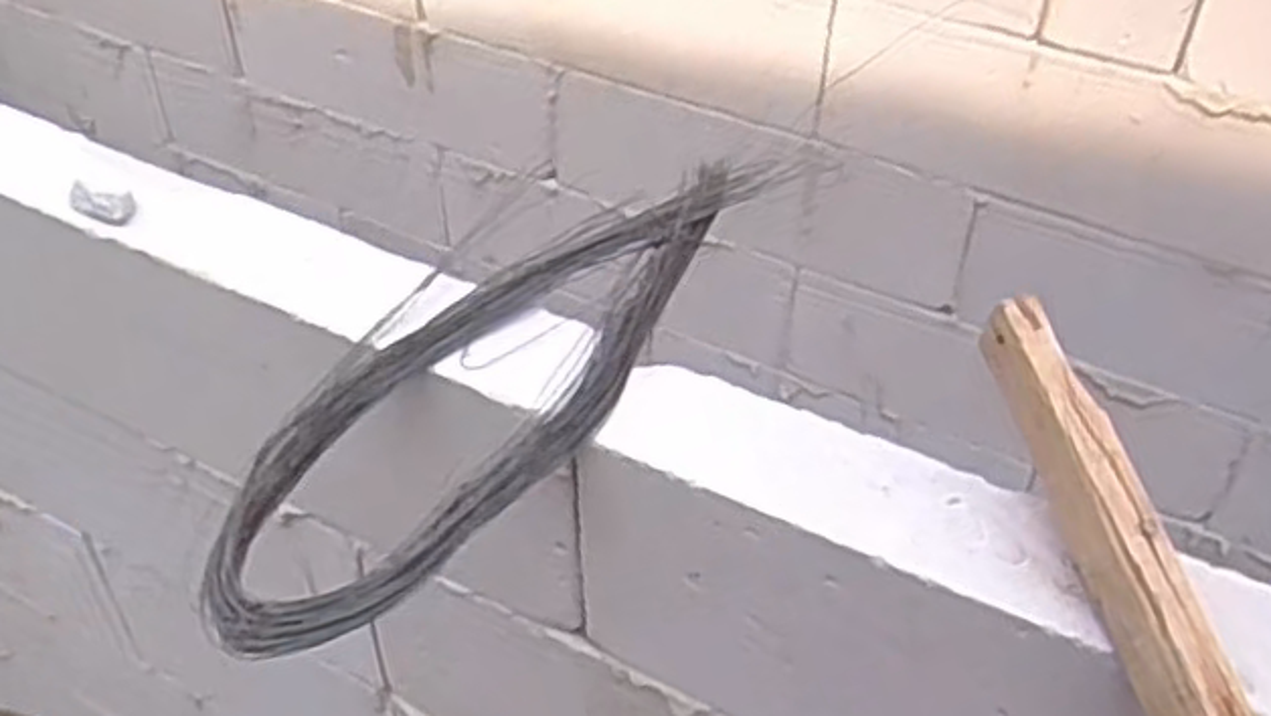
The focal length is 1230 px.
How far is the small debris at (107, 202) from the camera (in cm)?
76.3
